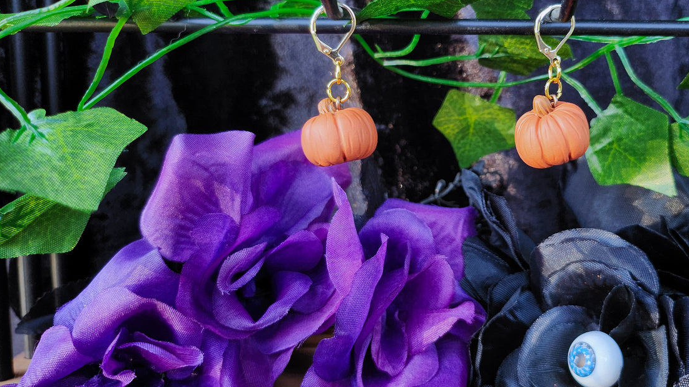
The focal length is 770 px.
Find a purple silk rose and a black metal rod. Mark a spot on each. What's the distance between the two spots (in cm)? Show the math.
Purple silk rose: at (248, 241), depth ≈ 17.6 cm
Black metal rod: at (477, 28), depth ≈ 16.6 cm
Offset in the image plane ≈ 7.0 cm
Depth offset = 17.6 − 16.6 = 1.0 cm
Straight-line distance = √(offset in the image plane² + depth offset²) = √(7.0² + 1.0²) = 7.1 cm
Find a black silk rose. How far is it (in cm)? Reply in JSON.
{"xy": [542, 357], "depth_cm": 16.9}
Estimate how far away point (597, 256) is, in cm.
17.3
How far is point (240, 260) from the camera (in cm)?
16.8
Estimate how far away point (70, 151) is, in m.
0.153
